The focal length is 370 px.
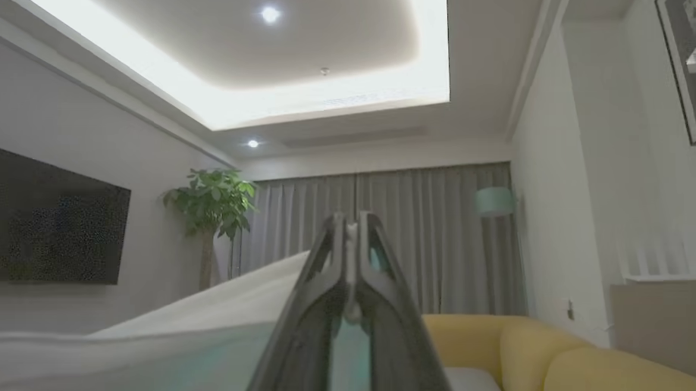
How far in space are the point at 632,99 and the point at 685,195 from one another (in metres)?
0.52

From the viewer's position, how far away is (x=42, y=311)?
2162mm

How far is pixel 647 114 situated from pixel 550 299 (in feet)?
4.28

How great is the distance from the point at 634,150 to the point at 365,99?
2050 millimetres

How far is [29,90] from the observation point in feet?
7.23

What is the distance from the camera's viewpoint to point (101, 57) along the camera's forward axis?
2.50 m

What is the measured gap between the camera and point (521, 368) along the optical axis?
1.61m

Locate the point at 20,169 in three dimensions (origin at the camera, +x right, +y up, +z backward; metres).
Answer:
(-1.870, 0.149, -2.087)

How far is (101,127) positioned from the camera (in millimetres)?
2656

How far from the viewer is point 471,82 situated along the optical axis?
272.5 cm

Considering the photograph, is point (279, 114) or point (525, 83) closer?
point (525, 83)

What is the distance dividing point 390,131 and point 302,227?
1348 millimetres

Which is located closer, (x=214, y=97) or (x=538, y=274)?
(x=538, y=274)

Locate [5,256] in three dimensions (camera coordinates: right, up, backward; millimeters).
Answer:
(-1842, -329, -1960)

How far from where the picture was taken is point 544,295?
254.8 centimetres

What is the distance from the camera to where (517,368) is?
1.72 m

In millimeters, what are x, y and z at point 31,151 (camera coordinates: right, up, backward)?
(-1885, 260, -2184)

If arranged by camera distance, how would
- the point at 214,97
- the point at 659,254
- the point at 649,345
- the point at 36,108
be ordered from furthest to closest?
the point at 214,97
the point at 36,108
the point at 659,254
the point at 649,345

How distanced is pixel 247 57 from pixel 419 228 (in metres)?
2.16

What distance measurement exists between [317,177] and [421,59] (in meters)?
1.73

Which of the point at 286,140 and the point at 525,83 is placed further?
the point at 286,140

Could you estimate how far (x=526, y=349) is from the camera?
5.307 feet

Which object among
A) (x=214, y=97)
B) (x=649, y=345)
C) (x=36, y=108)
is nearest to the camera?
(x=649, y=345)
